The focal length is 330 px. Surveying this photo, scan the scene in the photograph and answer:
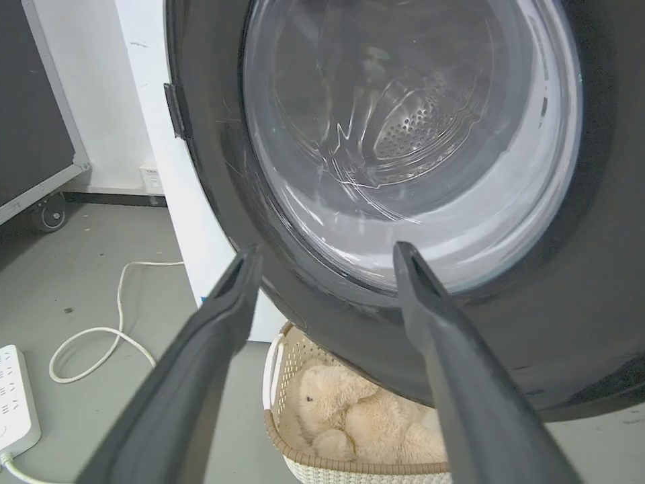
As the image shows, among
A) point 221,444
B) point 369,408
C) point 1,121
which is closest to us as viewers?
point 369,408

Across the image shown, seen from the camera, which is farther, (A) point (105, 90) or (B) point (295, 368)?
(A) point (105, 90)

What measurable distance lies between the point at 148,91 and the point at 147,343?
1.676 ft

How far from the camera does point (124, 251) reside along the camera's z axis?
3.151ft

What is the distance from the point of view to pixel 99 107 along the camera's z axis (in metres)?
0.990

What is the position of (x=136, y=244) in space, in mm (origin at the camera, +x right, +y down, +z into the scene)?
(-549, 7, 987)

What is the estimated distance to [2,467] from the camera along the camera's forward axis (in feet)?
1.642

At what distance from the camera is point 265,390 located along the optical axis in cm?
41.4

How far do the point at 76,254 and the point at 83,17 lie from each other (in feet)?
2.113

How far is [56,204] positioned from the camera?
1.047 meters

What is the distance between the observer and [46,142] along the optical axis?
3.100 feet

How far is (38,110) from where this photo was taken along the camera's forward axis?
0.907 metres

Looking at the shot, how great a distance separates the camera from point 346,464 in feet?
1.191

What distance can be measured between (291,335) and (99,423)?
1.195 feet

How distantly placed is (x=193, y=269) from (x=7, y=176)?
0.710m

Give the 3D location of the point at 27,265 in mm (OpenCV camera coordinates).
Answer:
(-824, 65, 923)

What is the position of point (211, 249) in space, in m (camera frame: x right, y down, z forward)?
(-0.173, 0.012, 0.523)

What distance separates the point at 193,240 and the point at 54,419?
0.404 m

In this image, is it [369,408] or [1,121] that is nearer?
[369,408]

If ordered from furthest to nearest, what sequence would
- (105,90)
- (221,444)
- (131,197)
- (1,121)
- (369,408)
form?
(131,197) > (105,90) > (1,121) > (221,444) > (369,408)

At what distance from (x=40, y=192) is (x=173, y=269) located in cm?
46.8

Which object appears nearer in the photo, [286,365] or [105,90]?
[286,365]

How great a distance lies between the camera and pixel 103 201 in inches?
46.80
